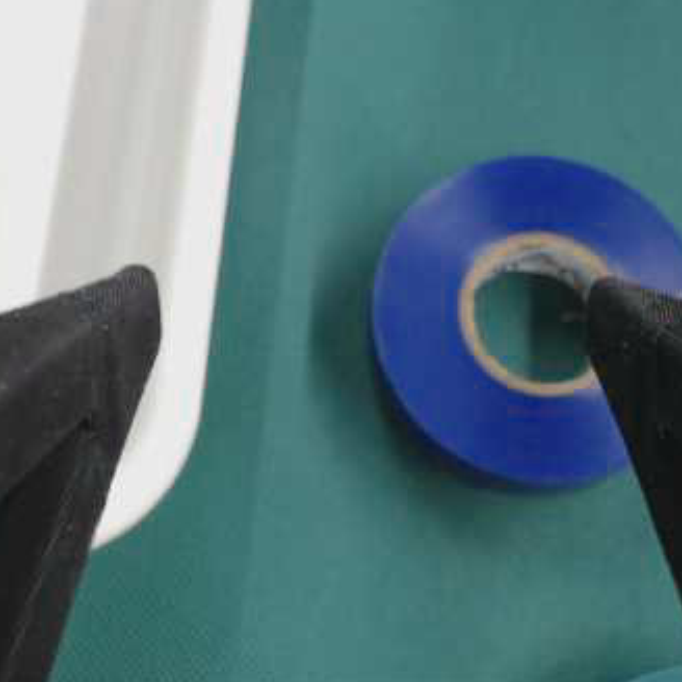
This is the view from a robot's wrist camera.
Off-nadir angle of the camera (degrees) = 16
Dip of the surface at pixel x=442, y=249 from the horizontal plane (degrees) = 2
